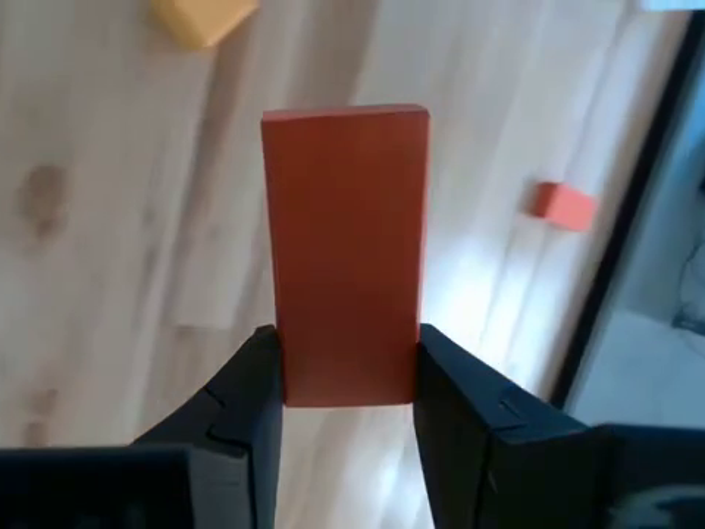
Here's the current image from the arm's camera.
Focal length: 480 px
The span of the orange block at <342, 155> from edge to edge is 0.027 m.
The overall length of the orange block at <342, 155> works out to 0.058 m.
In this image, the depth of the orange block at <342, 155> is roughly 0.082 m.
